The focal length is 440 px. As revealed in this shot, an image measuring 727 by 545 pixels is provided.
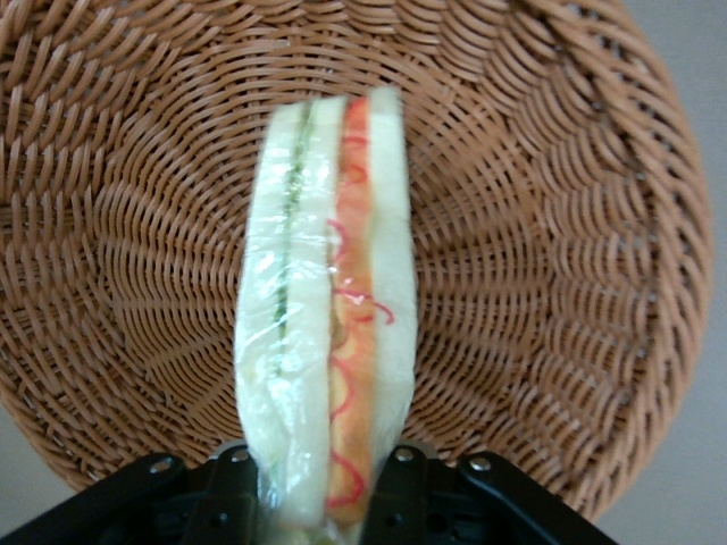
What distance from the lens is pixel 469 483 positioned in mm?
107

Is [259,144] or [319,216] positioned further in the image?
[259,144]

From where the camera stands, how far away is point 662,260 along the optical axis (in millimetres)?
140

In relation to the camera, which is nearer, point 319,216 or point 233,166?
point 319,216

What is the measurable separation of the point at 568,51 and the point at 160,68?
0.159 m

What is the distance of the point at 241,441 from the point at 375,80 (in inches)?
5.58

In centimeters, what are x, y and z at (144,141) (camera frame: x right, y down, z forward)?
(-10.0, -6.2, 19.8)

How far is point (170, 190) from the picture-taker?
20.1 cm

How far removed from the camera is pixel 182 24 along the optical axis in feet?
0.561

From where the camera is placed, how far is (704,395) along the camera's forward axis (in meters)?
0.205

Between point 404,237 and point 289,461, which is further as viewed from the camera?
point 404,237

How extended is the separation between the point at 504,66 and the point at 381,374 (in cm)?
11.6

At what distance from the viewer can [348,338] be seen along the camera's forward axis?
0.120 m

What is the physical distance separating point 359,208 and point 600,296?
0.343ft

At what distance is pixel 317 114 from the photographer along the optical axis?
0.472ft

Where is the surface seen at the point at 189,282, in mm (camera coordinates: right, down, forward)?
(-86, 2, 213)

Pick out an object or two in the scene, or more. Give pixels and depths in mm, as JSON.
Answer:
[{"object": "basket", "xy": [545, 227], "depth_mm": 184}]

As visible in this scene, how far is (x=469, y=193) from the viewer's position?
0.602 feet
